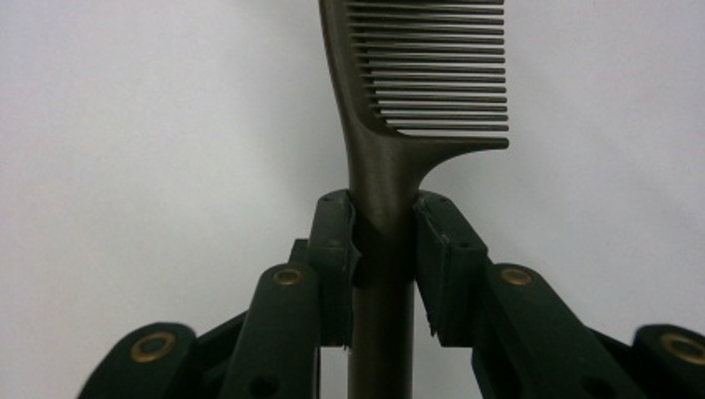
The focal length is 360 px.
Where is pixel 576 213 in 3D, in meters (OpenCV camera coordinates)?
(0.095, 0.006, 0.152)

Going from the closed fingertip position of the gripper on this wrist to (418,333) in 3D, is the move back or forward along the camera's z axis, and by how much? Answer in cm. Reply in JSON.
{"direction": "forward", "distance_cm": 3.3}

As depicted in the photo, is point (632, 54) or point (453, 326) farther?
point (632, 54)

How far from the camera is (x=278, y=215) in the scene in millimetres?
155

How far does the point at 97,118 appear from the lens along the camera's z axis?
0.163 m

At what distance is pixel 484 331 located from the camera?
0.222ft

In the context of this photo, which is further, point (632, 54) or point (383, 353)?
point (632, 54)

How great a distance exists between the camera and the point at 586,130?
0.157m

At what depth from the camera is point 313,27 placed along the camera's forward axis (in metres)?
0.167

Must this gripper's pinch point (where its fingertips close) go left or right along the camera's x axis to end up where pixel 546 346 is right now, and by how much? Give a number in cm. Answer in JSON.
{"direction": "right", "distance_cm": 1.9}

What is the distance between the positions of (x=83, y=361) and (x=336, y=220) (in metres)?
0.139

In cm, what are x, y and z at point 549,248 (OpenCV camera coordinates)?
(8.3, 2.1, 15.0)

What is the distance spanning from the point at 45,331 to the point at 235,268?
8.3cm

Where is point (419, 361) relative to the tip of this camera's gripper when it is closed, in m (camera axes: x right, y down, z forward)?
(0.019, 0.059, 0.033)

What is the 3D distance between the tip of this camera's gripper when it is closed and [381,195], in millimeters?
27

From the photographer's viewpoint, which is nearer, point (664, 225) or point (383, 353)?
point (383, 353)

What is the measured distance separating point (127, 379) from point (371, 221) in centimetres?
5.7

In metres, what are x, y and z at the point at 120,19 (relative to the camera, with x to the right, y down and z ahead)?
(-0.109, -0.085, 0.170)

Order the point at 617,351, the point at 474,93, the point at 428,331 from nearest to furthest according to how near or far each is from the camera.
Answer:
1. the point at 617,351
2. the point at 474,93
3. the point at 428,331

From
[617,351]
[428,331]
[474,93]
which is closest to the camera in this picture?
[617,351]

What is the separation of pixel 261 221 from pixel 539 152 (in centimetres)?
12.4

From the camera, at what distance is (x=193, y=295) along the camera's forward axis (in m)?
0.151

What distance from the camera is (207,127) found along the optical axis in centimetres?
16.1

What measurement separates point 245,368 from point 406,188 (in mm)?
53

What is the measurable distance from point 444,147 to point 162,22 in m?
0.157

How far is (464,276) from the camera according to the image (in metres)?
0.071

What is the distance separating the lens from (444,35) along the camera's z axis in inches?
3.24
